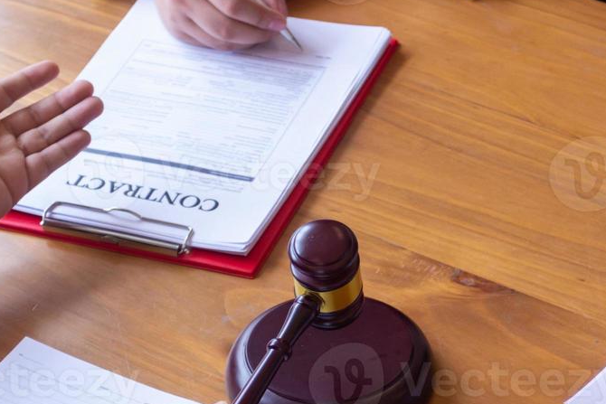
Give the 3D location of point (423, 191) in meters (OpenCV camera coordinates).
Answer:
(0.11, -0.01, 1.10)

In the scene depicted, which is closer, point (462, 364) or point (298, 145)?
point (462, 364)

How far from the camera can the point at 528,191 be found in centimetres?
109

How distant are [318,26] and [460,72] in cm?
16

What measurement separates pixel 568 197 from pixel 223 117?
1.08ft

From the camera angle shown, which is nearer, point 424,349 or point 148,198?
point 424,349

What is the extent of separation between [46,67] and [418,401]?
1.59 feet

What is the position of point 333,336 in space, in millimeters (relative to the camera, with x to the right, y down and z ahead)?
(23, 101, 947)

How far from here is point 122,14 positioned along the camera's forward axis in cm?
135

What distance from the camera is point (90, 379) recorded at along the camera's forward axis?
968 mm

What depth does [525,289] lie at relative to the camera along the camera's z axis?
39.5 inches

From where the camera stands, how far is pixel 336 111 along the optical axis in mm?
1176

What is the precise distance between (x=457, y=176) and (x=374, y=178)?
0.24ft

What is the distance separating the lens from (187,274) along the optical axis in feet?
3.47

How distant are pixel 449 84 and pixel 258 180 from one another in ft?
0.73

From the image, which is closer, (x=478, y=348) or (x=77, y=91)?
(x=478, y=348)

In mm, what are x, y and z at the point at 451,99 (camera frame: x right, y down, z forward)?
(141, -97, 1192)

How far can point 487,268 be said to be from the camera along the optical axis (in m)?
1.03

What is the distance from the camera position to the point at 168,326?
1010 millimetres

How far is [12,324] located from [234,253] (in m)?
0.18

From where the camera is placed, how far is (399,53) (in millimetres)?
1254
